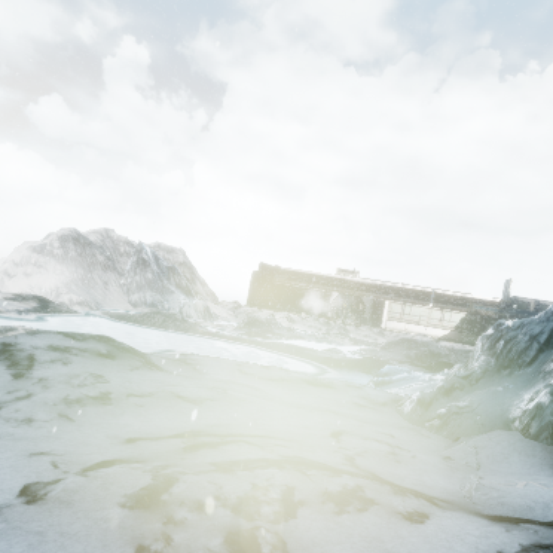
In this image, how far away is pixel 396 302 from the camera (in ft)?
149

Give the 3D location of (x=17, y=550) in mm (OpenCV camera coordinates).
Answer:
(-2360, 2509, 4098)

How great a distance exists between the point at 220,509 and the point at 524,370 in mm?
9888

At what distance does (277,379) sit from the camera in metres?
15.0

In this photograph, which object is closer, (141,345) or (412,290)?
(141,345)

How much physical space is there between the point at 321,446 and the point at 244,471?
2.80 meters

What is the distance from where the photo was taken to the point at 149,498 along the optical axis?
511 centimetres

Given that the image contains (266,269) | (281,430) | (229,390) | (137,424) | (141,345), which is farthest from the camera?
(266,269)

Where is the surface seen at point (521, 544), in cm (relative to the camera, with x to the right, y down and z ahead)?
(280, 309, 522)

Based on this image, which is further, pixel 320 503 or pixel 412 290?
pixel 412 290

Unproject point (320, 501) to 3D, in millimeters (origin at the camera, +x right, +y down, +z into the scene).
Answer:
(512, 2665, 5372)

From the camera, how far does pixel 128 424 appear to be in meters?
8.55

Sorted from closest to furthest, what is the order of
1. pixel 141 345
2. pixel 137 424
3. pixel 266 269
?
1. pixel 137 424
2. pixel 141 345
3. pixel 266 269

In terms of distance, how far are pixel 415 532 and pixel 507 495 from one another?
106 inches

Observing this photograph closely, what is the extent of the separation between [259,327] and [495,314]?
77.5ft

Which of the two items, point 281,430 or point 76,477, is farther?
point 281,430

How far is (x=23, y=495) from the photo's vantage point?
497 cm

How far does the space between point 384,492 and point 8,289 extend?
3027cm

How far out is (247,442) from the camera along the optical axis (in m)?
7.70

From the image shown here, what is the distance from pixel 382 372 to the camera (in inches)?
716

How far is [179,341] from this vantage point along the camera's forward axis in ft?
79.0

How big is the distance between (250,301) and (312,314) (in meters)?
6.89

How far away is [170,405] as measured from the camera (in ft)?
33.4
